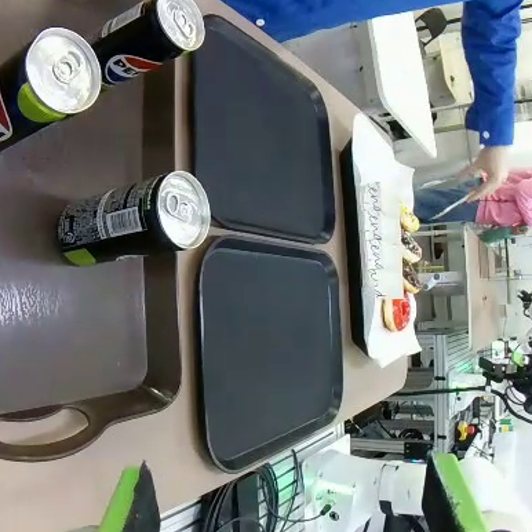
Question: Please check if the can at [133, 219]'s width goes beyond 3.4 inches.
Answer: No

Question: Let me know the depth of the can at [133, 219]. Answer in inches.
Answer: 12.0 inches.

